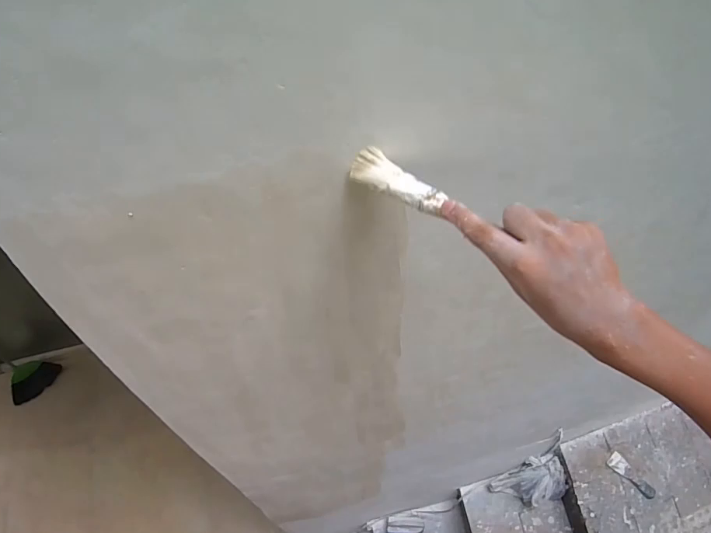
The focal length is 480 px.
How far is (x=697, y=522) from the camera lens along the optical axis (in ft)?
3.471

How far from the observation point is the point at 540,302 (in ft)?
0.998

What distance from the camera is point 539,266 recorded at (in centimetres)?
29.2

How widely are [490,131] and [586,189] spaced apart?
0.162 m

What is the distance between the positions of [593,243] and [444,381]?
515 mm

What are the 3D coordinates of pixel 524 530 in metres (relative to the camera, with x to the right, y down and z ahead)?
(0.548, 0.806, 1.260)

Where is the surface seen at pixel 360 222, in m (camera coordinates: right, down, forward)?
(0.005, -0.042, 0.454)

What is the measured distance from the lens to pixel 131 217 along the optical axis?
380 millimetres

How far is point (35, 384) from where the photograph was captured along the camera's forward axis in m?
2.433

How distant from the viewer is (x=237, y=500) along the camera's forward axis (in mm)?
1961

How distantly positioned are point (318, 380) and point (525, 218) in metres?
0.431

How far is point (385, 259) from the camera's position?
0.505 m

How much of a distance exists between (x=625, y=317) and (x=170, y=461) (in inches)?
90.34

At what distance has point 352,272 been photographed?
0.508 metres

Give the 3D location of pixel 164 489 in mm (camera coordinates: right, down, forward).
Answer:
(-927, 1079, 2014)

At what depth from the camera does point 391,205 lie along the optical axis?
45.1cm
